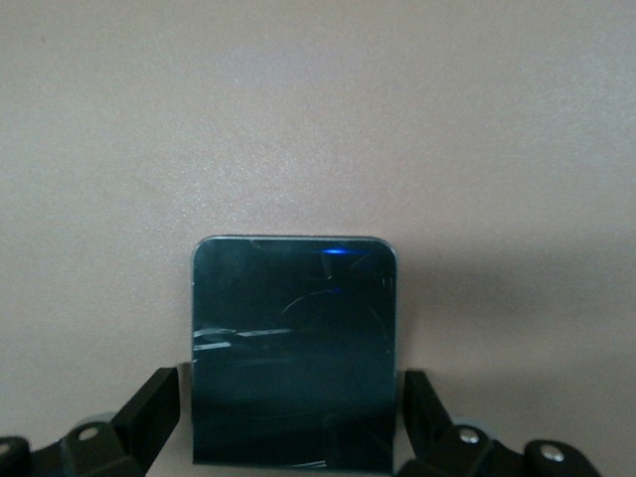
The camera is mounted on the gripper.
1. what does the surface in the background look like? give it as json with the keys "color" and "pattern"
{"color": "beige-grey", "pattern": "plain"}
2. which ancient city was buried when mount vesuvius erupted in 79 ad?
pompeii was buried under ash in that eruption, along with nearby herculaneum.
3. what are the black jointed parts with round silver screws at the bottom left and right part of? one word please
gripper
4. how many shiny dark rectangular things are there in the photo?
just one
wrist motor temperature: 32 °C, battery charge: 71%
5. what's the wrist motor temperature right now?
32 °c
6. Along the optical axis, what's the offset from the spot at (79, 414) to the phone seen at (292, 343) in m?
-0.021
